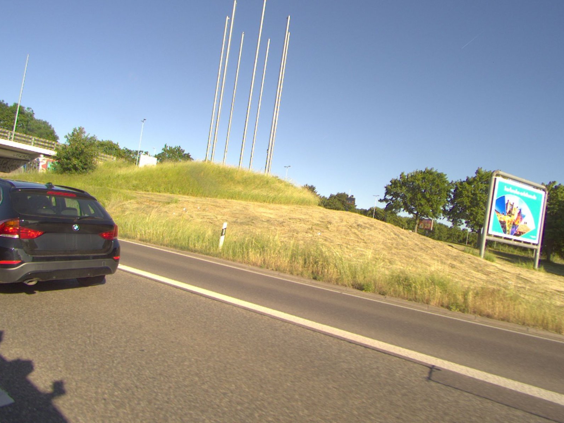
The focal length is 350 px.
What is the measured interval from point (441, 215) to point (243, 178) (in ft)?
150

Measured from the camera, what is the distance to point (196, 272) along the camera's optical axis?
27.2ft

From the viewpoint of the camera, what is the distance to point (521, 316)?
7909mm

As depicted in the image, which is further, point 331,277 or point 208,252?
point 208,252

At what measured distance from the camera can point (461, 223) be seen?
64105 millimetres

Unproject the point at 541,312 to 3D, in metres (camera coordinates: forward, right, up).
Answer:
(7.86, 5.87, -2.21)

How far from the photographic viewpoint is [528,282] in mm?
18825

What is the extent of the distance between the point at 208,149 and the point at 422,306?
3792 centimetres

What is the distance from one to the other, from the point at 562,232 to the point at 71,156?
70.0 metres

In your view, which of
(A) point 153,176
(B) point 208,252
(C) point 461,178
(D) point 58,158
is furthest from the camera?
(C) point 461,178

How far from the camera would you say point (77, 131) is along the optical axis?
39477 millimetres

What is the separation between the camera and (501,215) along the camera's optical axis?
104ft

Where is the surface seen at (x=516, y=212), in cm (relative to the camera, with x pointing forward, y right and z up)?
(3273, 2193, -8)

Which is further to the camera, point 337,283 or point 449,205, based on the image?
point 449,205

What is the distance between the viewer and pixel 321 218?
81.4 ft

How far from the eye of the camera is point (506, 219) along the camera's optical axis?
32183mm

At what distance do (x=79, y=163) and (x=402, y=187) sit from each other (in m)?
54.7

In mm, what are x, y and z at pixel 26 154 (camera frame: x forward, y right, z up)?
(41644, -30586, 6574)

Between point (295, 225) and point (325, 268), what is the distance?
11165 mm

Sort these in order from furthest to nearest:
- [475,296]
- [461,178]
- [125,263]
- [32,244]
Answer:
[461,178], [475,296], [125,263], [32,244]

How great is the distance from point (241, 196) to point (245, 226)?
11.6 meters

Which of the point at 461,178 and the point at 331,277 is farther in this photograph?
the point at 461,178

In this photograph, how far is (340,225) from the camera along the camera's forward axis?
2391cm
